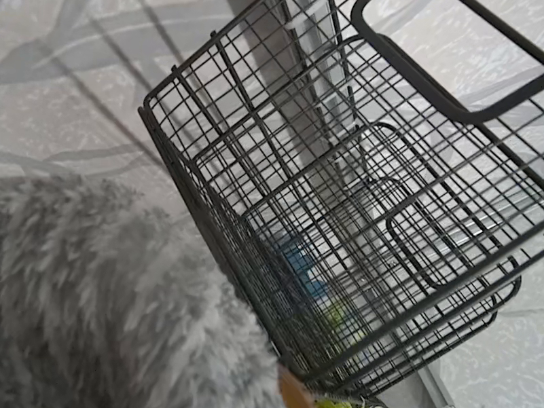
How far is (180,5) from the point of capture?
0.301 meters

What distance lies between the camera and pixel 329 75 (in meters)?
0.364

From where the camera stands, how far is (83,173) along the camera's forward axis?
0.387 m

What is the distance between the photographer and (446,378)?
89.4 centimetres

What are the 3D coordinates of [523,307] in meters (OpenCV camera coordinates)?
(0.423, 0.169, 0.904)

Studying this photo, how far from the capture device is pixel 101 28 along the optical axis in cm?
28.5

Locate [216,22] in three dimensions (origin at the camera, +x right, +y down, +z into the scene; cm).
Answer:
(-4.2, -12.3, 32.8)

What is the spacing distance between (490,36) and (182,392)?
0.511m

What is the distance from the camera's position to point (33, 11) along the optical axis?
25.5 cm

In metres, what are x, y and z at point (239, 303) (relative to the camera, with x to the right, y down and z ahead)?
(-0.008, 0.021, 0.102)

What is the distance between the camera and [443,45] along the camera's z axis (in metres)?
0.476

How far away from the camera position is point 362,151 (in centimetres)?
48.2

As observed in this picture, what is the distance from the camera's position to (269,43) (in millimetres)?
321

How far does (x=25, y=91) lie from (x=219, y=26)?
0.478 ft
